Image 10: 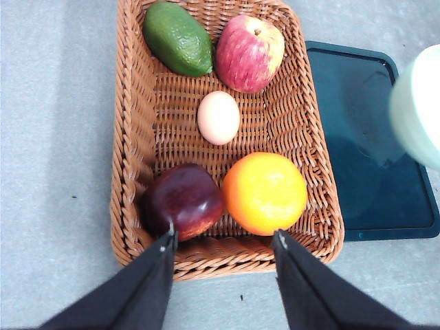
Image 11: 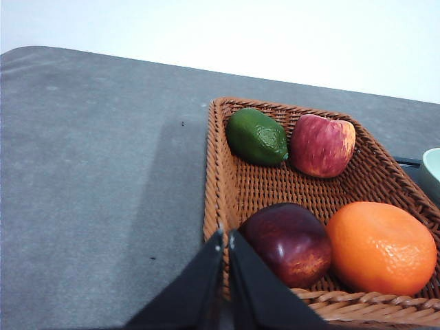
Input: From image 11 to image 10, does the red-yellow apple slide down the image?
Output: No
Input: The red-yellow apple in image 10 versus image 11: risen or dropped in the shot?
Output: Risen
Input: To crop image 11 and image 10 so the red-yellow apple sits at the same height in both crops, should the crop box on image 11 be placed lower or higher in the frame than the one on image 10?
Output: Lower
